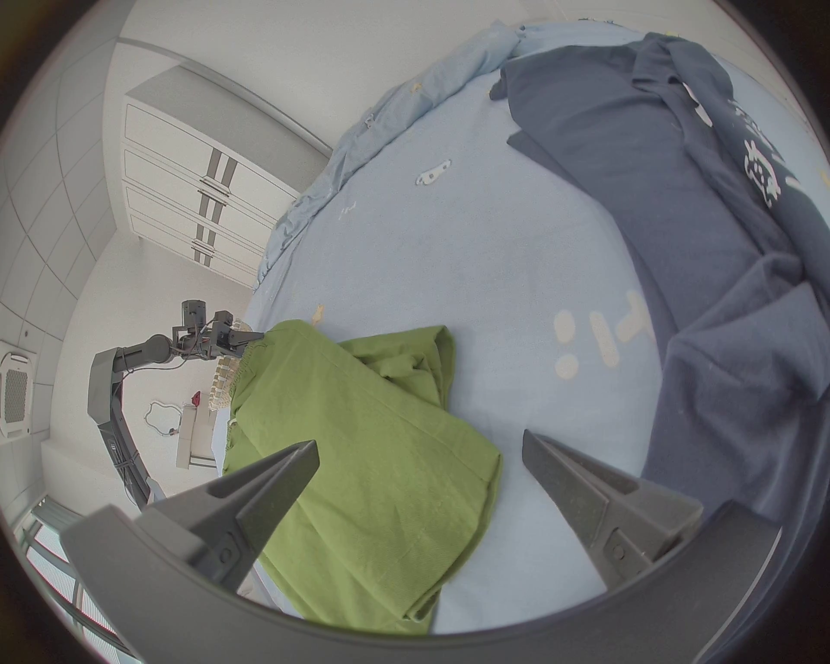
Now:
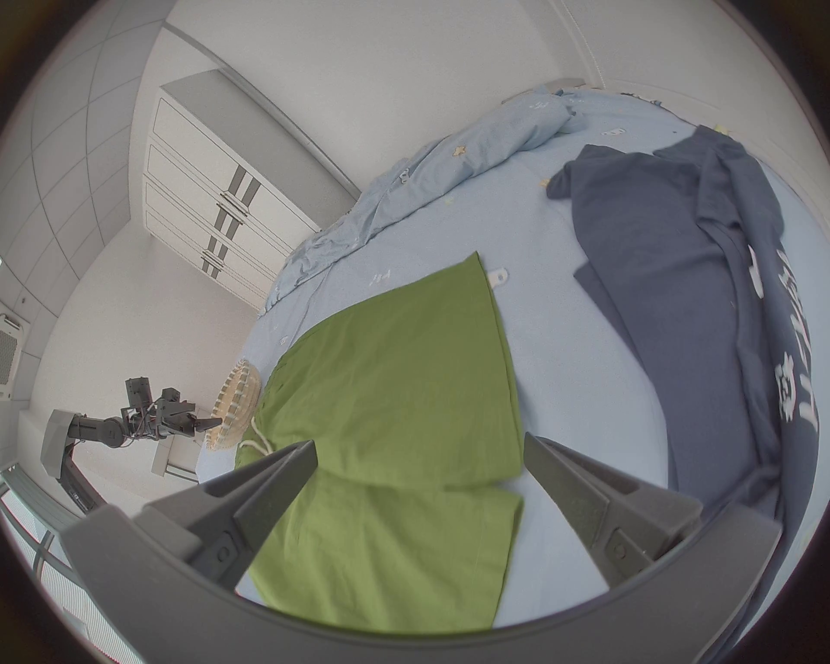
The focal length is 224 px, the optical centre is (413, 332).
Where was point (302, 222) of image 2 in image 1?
[283, 192]
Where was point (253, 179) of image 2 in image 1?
[229, 159]
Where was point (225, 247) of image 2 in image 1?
[212, 232]
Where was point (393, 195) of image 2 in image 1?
[359, 140]
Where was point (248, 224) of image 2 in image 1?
[231, 204]
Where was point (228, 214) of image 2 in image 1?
[211, 198]
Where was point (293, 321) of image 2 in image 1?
[280, 278]
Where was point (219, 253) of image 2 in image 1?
[208, 240]
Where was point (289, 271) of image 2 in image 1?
[275, 237]
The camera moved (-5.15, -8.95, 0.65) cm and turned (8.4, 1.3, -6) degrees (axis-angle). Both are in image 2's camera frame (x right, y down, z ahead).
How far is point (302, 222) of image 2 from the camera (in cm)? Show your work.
Same point in image 1: (283, 192)
Lens distortion: too large to triangulate
Depth ≈ 121.8 cm
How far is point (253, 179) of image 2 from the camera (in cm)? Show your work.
Same point in image 1: (229, 159)
Lens distortion: too large to triangulate
Depth ≈ 95.9 cm
